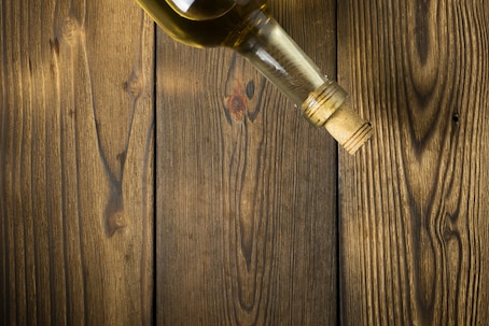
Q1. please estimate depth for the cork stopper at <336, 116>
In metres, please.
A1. That's 0.423 metres.

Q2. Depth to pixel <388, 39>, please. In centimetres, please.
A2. It's 48.6 centimetres away.

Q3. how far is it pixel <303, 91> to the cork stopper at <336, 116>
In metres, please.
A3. 0.025 metres

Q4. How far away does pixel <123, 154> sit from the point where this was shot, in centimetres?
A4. Around 49.6 centimetres.

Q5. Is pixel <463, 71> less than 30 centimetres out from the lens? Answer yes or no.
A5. No

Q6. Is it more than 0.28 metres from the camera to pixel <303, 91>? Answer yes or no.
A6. Yes

